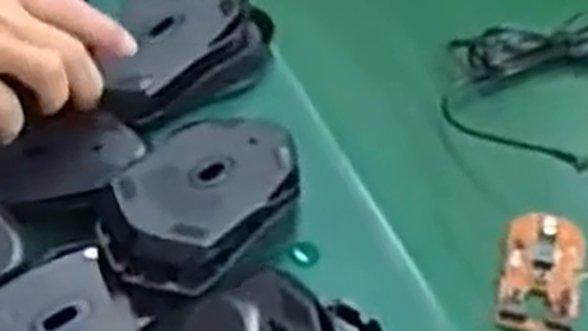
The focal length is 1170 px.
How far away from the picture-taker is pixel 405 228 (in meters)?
0.639

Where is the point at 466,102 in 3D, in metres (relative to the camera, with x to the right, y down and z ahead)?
(0.094, -0.035, 0.650)

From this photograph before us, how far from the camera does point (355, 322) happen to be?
53.9 cm

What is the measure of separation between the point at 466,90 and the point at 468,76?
0.56 inches

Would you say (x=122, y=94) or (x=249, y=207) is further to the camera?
(x=122, y=94)

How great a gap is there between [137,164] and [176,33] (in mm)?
107

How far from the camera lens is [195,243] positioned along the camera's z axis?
0.529m

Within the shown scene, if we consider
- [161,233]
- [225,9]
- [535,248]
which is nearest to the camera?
[161,233]

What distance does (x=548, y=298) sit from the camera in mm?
567

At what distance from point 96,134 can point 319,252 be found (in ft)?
0.419

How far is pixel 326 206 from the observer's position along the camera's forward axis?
62.1 centimetres

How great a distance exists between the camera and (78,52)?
1.797ft

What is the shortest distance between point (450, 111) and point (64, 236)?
0.219 meters

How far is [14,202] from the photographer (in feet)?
1.882

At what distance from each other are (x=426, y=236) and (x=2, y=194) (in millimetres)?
224

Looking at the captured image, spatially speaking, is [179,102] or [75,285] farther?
[179,102]

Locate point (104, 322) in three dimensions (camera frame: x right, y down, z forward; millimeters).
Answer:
(-86, 72, 531)

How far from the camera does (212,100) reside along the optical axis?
62.3 centimetres

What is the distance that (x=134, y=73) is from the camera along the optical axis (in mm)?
623

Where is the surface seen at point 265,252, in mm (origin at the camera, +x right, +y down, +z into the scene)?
(-13, 41, 550)

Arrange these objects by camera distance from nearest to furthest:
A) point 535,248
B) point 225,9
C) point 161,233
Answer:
point 161,233, point 535,248, point 225,9

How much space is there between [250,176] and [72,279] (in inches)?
3.90
